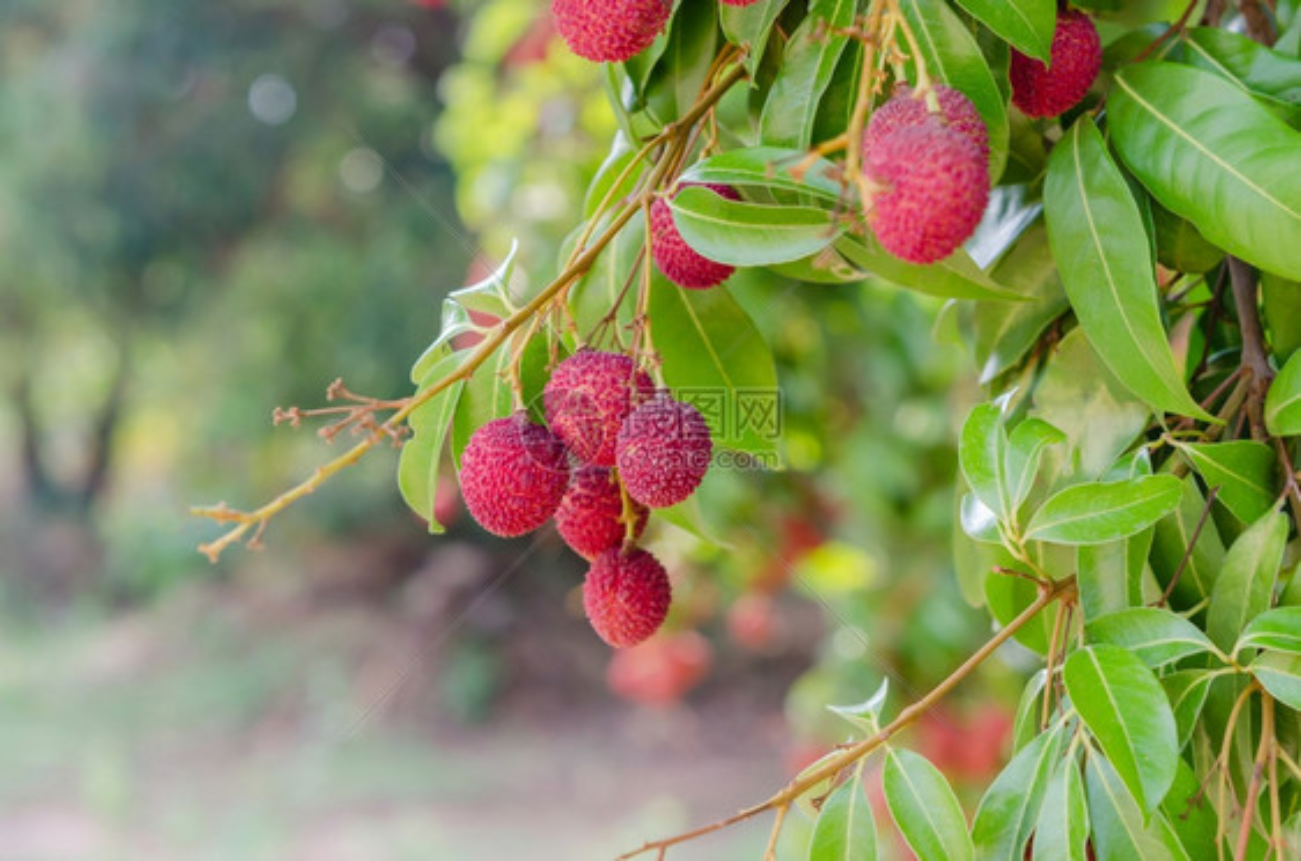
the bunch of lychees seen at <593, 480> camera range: 0.613 m.
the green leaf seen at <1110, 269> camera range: 0.566 m.
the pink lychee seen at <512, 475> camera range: 0.565 m.
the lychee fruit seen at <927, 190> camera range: 0.477 m.
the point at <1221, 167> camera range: 0.555 m.
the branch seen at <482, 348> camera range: 0.547 m.
